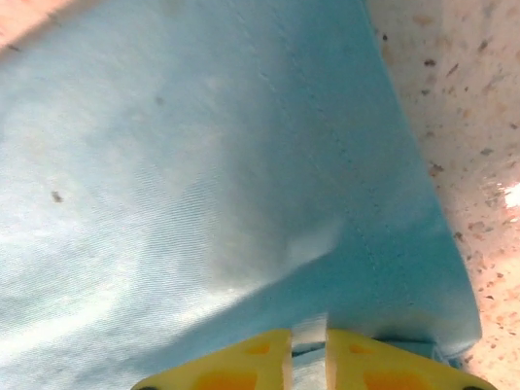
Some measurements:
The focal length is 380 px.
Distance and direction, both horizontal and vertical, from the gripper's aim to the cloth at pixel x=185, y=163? You'd go 0.031 m left and 0.040 m up.
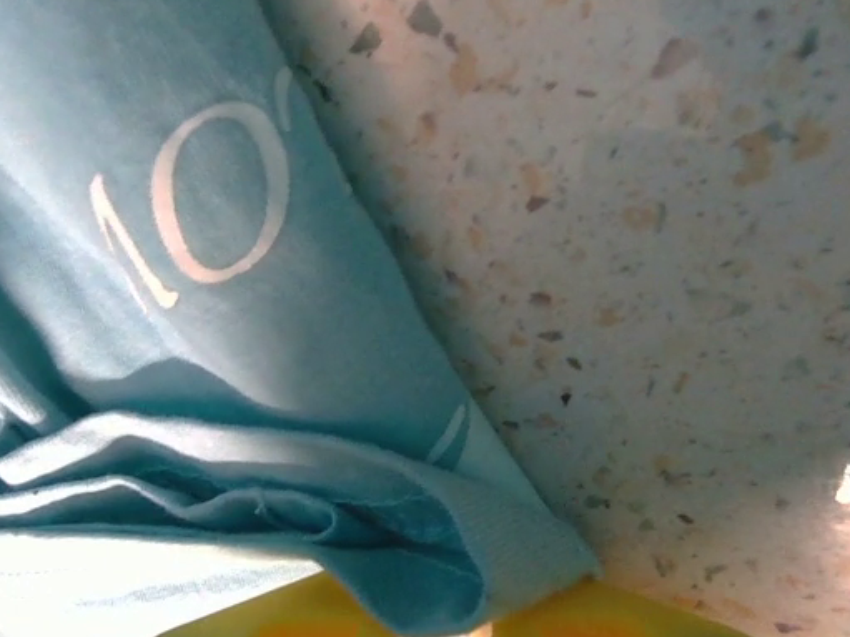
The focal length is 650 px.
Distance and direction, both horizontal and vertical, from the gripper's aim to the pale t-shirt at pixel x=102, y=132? You'd go 0.039 m left and 0.061 m up.
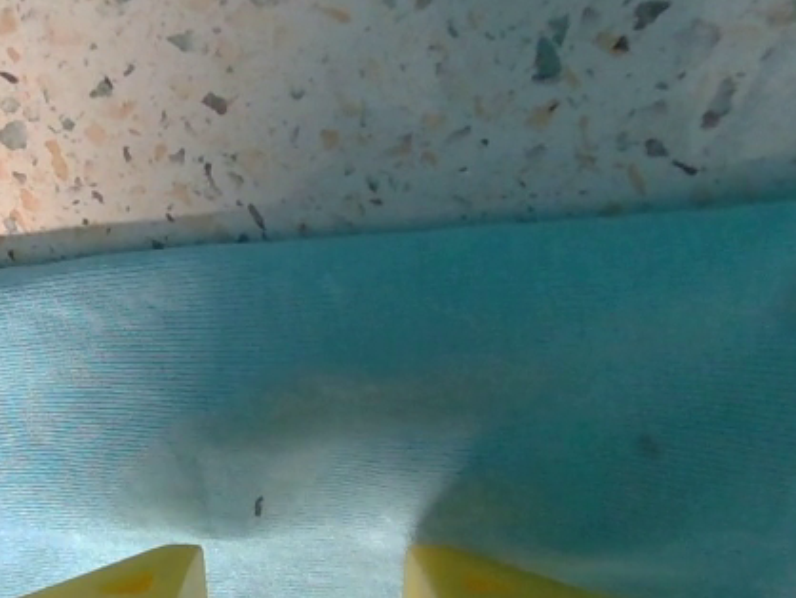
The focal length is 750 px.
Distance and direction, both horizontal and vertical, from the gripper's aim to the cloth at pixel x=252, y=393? You'd go 0.006 m left and 0.022 m up.
